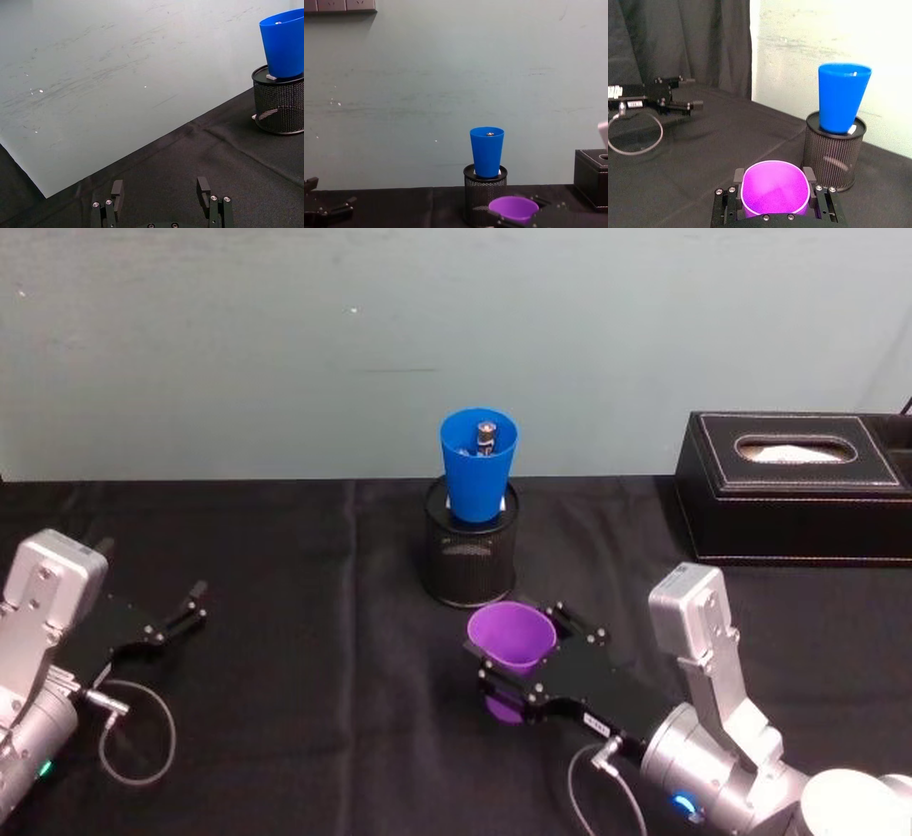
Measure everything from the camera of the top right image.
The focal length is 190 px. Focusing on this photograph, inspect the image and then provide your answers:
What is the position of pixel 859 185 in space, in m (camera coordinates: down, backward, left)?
(0.112, -0.292, -0.156)

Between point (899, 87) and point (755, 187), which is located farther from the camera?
point (899, 87)

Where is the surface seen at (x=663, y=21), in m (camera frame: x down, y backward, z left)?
(-0.351, -0.696, 0.362)

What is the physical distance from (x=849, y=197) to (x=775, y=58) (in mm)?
737

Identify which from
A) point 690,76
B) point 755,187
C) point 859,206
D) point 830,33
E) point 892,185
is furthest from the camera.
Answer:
point 690,76

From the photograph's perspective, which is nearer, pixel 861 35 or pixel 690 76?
pixel 861 35

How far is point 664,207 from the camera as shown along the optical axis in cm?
25.2

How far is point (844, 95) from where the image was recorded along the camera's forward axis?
0.720ft

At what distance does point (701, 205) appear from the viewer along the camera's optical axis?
257 mm

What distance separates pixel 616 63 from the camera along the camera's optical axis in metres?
0.64

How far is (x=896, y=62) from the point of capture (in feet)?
1.87

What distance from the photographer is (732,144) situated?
0.40 meters

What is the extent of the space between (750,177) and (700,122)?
36.4 centimetres

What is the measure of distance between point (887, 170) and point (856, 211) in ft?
0.41

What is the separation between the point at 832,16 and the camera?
2.163ft

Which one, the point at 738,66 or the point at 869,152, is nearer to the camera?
the point at 869,152

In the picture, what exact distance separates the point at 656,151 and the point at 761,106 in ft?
1.07

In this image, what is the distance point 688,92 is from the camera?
2.385 ft

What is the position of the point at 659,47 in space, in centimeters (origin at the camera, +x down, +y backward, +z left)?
(-26.1, -72.1, 38.7)

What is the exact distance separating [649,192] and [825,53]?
0.70 m

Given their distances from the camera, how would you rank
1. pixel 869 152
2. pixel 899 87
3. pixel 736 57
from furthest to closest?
pixel 736 57
pixel 899 87
pixel 869 152

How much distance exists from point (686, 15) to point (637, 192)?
696 mm

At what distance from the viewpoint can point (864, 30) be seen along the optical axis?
0.61m
